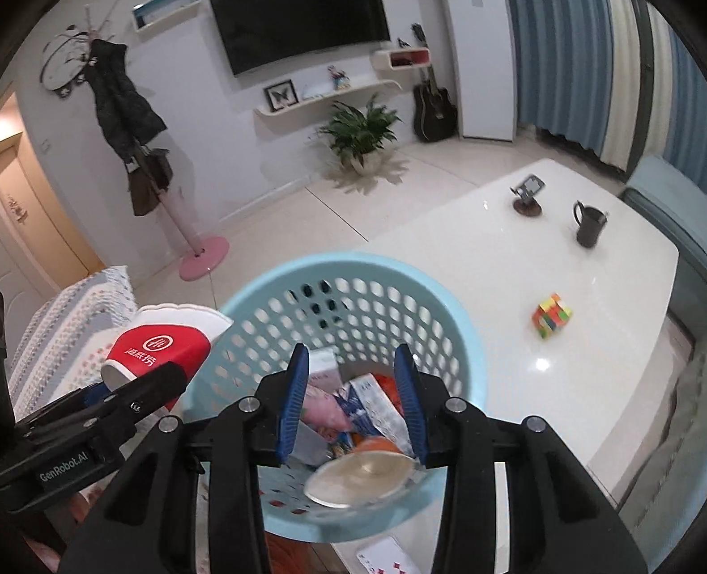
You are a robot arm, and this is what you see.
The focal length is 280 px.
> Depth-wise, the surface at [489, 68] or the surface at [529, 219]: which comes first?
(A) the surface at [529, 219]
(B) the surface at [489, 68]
A
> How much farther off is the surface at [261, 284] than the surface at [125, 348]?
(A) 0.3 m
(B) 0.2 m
B
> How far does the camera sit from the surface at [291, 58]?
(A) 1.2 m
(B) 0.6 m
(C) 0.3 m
A
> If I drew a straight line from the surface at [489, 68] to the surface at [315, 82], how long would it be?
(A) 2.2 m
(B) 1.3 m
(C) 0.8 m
B
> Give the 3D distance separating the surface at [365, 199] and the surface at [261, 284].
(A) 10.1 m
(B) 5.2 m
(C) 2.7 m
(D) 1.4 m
D
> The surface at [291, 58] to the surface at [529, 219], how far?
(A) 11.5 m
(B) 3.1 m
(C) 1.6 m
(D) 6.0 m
C
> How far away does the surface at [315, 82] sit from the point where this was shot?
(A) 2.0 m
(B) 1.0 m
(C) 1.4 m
C
